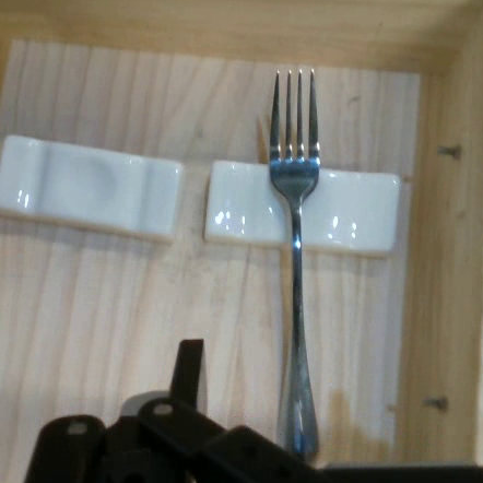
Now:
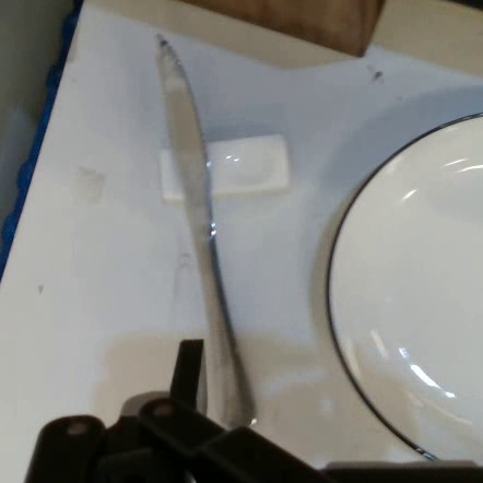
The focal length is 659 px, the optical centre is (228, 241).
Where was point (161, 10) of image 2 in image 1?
out of view
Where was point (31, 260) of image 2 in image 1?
out of view
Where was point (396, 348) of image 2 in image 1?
out of view
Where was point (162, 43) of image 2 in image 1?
out of view
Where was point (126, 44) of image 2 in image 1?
out of view
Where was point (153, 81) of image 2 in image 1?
out of view
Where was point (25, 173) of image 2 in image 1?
out of view
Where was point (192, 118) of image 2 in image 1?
out of view
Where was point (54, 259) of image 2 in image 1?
out of view
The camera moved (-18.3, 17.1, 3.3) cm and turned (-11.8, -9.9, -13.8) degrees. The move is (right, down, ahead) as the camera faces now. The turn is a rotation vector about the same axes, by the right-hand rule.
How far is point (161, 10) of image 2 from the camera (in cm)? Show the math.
Same point in image 1: out of view, so can't triangulate
Estimated depth ~ 40.9 cm
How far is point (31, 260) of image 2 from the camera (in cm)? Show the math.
Same point in image 1: out of view, so can't triangulate
Estimated depth ~ 40.7 cm
